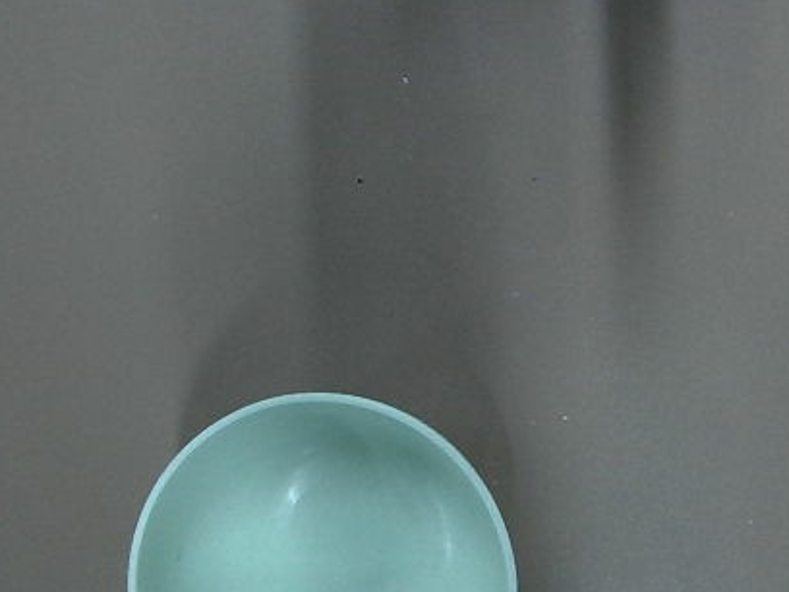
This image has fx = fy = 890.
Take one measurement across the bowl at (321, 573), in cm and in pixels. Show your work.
Physical size ≈ 13.3 cm
Opposite edges: (130, 557), (513, 557)
Size in pixels = 513 - 130 = 383 px
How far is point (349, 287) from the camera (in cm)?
36.1
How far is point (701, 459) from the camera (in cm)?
35.2
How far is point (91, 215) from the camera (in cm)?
36.6
